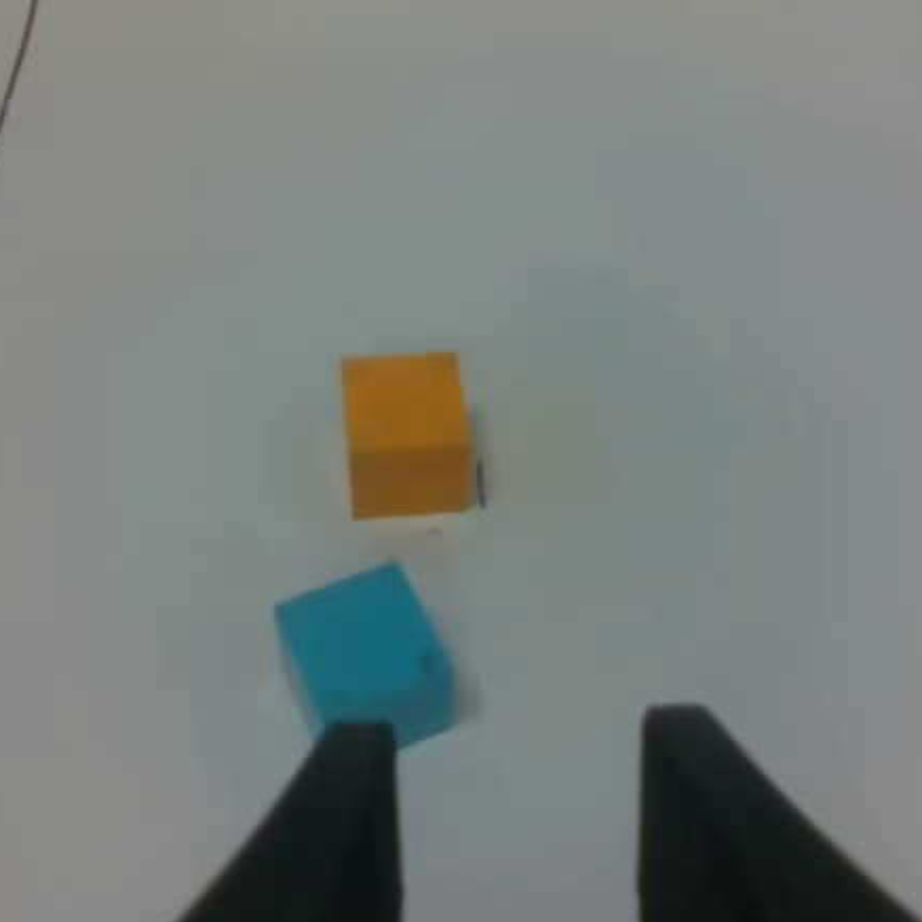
Rejecting the object shown lower in the frame, which of the sky-blue cube at pixel (363, 648) or the yellow cube at pixel (410, 452) would be chosen?
[a] the yellow cube
[b] the sky-blue cube
Answer: [a]
A scanner reads this picture one horizontal line at a time, beginning with the top line. Which of the yellow cube at pixel (410, 452) or the sky-blue cube at pixel (363, 648) does it reach first?
[a] the yellow cube
[b] the sky-blue cube
Answer: [a]
